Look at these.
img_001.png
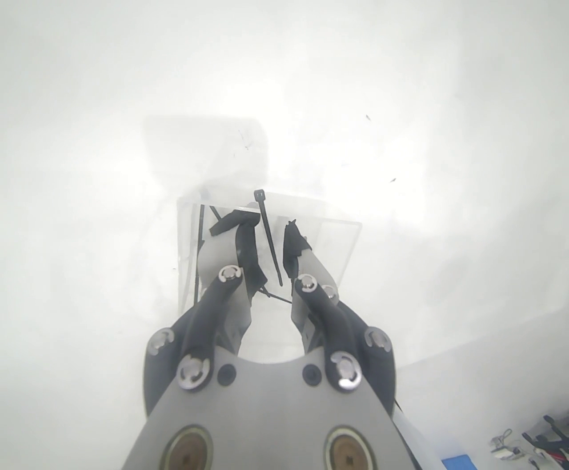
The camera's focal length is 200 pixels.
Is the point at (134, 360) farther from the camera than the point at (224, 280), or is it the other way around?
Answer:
point at (134, 360)
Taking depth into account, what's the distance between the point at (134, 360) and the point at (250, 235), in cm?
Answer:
17
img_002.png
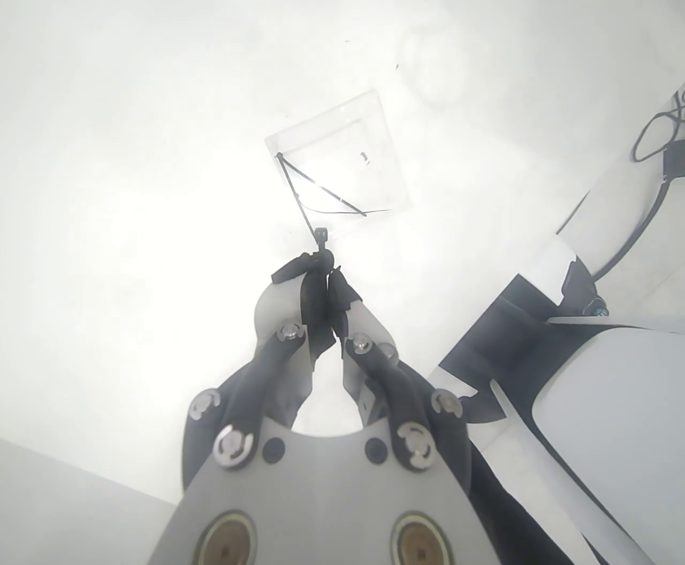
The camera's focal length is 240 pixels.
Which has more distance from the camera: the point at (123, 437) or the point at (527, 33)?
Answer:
point at (123, 437)
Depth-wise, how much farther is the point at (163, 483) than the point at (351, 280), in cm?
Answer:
6
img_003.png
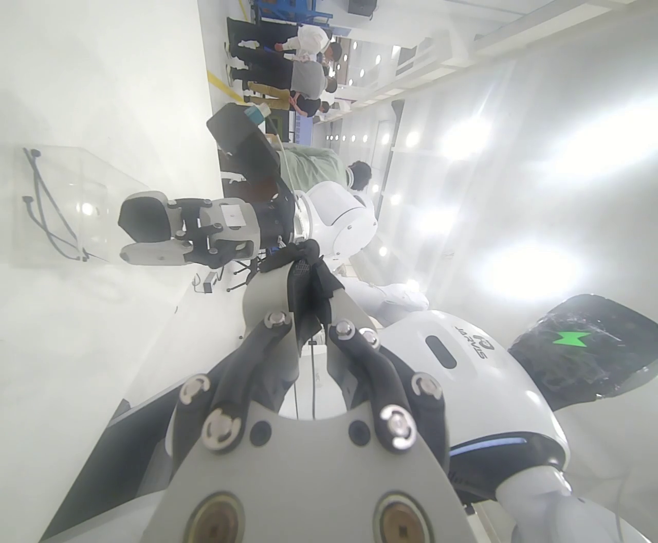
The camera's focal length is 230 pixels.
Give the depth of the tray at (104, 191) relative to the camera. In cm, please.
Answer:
26
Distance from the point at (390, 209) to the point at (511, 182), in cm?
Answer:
242
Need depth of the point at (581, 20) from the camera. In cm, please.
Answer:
297
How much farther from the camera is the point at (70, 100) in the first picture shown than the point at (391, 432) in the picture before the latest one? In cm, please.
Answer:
4
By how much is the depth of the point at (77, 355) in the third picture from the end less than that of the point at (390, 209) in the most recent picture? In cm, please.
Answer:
550
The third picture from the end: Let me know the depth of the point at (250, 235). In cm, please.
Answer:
12
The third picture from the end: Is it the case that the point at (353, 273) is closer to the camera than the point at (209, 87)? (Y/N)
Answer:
N
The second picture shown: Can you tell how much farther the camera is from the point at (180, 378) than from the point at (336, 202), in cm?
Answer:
4
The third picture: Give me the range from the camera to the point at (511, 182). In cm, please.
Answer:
359
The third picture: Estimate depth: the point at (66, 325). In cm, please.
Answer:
21
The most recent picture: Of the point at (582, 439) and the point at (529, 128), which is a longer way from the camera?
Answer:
point at (529, 128)
